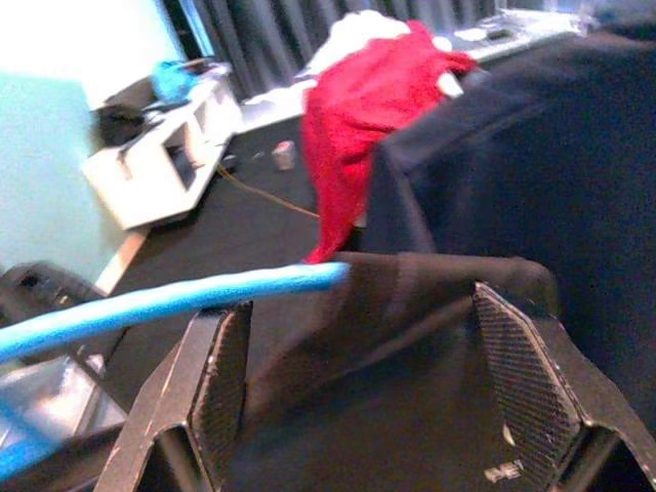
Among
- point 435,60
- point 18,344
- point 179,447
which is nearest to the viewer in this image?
point 179,447

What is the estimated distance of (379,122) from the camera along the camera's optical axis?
44.72 inches

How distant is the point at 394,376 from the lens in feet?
0.37

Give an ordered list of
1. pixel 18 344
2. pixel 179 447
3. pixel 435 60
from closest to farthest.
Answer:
pixel 179 447 < pixel 18 344 < pixel 435 60

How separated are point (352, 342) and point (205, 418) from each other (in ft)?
0.15

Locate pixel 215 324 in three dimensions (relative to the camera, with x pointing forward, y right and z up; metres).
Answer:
(0.082, -0.022, -0.017)

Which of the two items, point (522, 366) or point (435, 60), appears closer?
point (522, 366)

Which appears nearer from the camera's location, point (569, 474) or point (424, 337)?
point (569, 474)

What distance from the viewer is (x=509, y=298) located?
0.302ft

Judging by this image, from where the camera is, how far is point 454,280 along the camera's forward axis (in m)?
0.10

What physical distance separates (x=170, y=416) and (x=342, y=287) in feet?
0.14

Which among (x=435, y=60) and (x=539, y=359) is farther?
(x=435, y=60)

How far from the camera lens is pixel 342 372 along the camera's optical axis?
0.11m

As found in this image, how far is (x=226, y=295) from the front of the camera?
88 millimetres

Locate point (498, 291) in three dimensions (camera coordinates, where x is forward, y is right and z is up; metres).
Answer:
(0.096, 0.040, -0.012)

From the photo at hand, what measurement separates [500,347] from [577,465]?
0.091ft

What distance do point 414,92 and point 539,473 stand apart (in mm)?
1187

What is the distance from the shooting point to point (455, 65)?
1.20 meters

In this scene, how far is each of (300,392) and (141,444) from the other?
0.05 metres

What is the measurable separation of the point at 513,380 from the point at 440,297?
2.5 cm

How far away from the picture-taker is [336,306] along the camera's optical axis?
96 millimetres

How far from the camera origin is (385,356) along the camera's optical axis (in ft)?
0.36

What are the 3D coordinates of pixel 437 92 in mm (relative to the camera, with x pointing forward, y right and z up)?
(1126, 302, 405)
